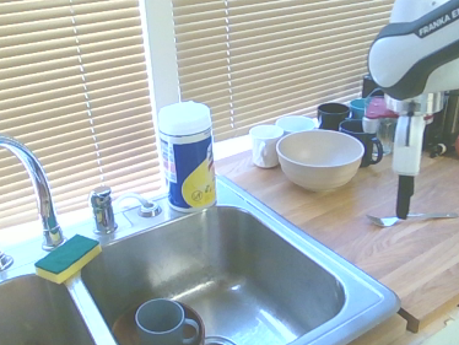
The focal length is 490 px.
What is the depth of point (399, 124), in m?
0.698
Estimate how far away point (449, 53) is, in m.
0.524
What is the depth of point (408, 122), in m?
0.677
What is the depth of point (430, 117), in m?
0.742
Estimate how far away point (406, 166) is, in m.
0.697
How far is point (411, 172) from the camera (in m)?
0.700
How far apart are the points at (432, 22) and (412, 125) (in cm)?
19.5
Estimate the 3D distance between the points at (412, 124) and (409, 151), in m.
0.039
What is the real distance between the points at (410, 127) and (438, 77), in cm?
9.8
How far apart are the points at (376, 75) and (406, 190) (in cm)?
23.1
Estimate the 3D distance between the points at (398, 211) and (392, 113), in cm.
15.9
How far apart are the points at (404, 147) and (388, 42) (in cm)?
17.3
